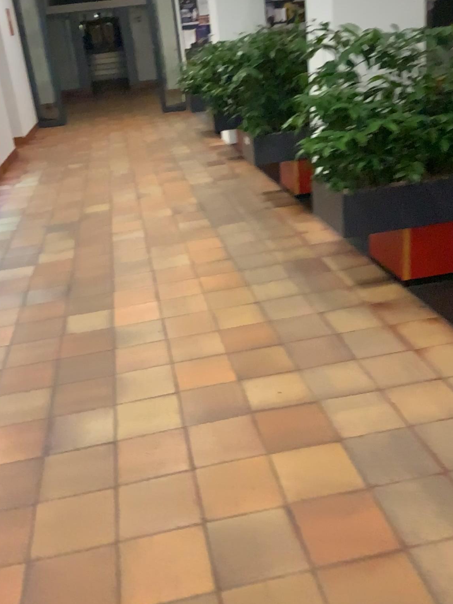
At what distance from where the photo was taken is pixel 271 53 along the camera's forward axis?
4619 millimetres

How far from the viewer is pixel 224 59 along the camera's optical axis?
473 cm

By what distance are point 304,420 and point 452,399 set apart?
0.53 meters

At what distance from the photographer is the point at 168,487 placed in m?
2.00

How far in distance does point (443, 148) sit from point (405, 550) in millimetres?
1908

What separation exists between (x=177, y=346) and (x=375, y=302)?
100cm

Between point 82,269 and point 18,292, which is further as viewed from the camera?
point 82,269

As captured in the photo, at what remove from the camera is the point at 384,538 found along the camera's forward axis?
1.71 meters

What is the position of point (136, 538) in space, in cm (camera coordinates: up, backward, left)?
(-67, -182, 26)

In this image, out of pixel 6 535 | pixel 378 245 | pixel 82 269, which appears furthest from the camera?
pixel 82 269

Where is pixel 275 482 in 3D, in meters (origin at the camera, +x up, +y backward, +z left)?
(-0.56, -1.97, -0.15)

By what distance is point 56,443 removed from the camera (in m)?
2.29

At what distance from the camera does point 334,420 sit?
7.32 feet

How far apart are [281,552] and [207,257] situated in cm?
243

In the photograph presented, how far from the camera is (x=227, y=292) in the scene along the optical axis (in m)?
3.37

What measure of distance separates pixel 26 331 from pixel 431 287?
2066 mm

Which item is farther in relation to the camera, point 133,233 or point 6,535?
point 133,233

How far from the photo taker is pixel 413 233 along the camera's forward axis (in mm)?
3137

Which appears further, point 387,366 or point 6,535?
point 387,366

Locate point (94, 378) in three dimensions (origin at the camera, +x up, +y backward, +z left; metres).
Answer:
(-0.32, -2.69, 0.56)

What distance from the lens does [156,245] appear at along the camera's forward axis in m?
4.24

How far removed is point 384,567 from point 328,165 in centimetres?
196

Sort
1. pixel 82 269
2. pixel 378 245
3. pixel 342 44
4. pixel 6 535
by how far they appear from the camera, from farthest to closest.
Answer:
1. pixel 82 269
2. pixel 378 245
3. pixel 342 44
4. pixel 6 535
